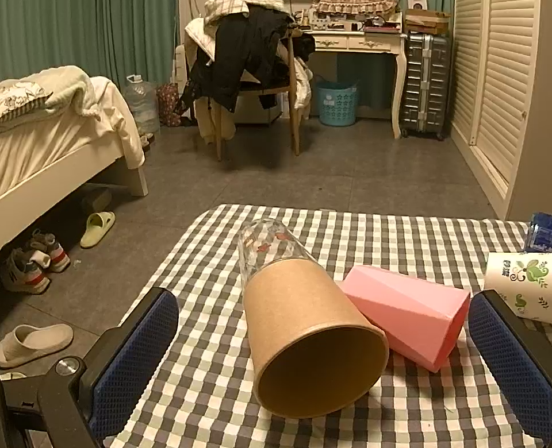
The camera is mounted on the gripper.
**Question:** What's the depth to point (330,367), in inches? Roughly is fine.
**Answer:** 10

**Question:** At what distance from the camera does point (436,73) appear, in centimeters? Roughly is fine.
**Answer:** 195

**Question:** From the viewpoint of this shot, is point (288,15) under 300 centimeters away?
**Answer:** yes

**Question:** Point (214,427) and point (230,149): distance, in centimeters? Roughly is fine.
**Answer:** 208

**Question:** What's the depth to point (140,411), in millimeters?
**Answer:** 224

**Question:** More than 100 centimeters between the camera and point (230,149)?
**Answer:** yes

